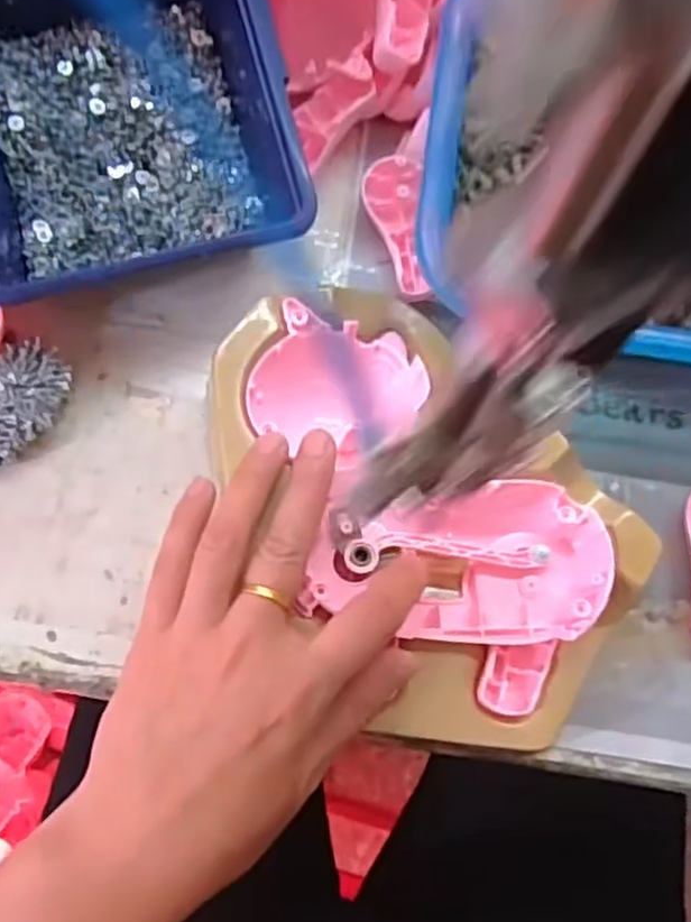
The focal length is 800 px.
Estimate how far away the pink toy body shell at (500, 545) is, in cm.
31.2
